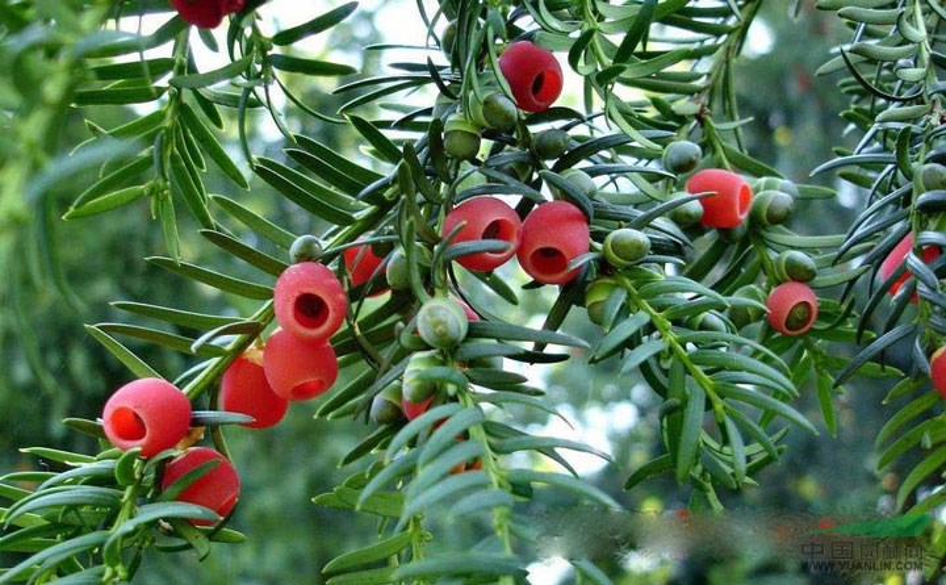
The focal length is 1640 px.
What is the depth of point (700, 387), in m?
0.22
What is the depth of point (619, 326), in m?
0.21
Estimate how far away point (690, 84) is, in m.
0.28
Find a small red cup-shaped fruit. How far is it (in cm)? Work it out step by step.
Position in the image: (146, 416)
Endpoints: (103, 423), (189, 409)
Size in pixels = √((189 − 103)² + (423 − 409)²) = 87 px
Real size ≈ 1.1 cm
Depth = focal length × real size / size in pixels = 1640 × 1.1 / 87 = 20.7 cm
